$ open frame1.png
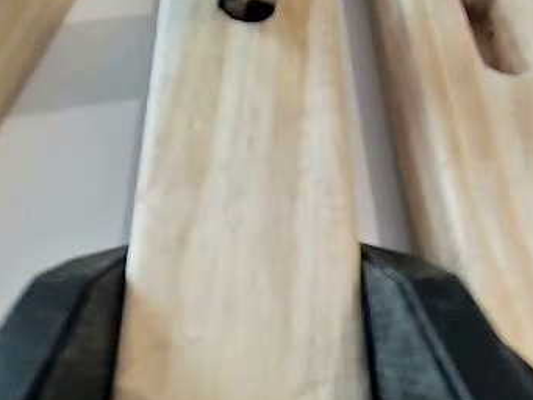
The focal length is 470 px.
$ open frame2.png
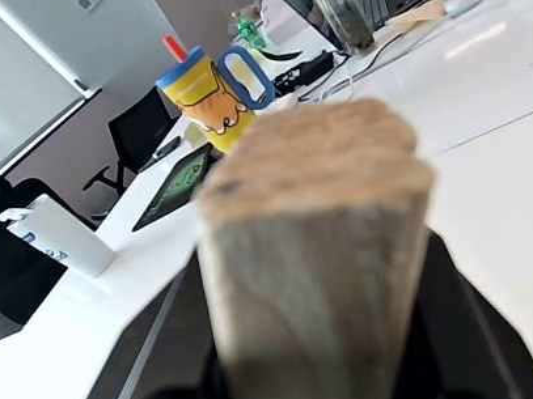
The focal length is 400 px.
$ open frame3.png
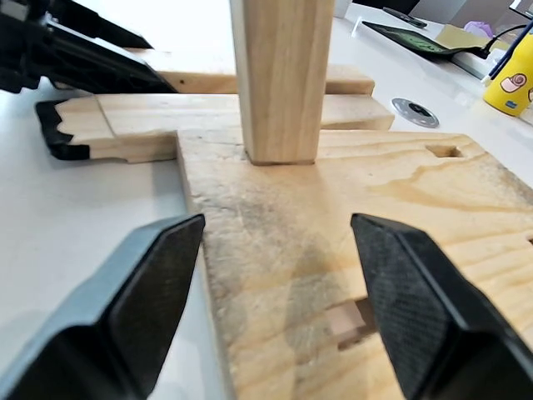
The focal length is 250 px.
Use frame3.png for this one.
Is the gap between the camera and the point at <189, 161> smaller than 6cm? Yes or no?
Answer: no
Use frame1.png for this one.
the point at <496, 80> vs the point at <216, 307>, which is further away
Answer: point at <496, 80>
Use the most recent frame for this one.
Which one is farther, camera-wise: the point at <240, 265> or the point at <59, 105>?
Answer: point at <59, 105>
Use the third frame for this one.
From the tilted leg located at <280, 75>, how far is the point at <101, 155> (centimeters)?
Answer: 9.6
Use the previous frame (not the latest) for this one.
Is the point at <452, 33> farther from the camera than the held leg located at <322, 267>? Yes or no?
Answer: yes
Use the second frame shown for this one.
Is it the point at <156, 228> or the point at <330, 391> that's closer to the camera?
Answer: point at <330, 391>
